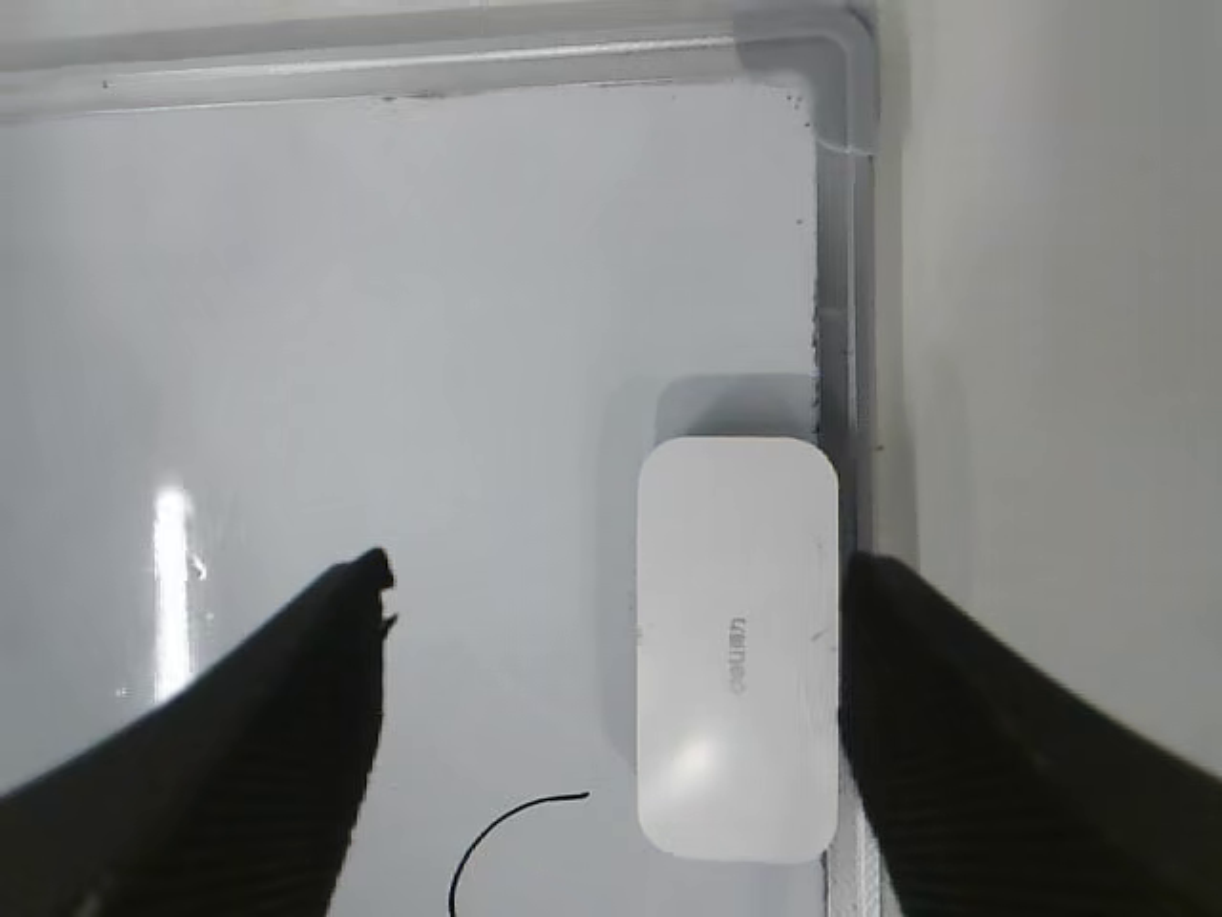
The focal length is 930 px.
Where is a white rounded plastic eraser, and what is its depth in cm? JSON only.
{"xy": [736, 514], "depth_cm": 28.6}
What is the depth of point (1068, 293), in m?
0.30
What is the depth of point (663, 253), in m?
0.31
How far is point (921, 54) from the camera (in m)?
0.30
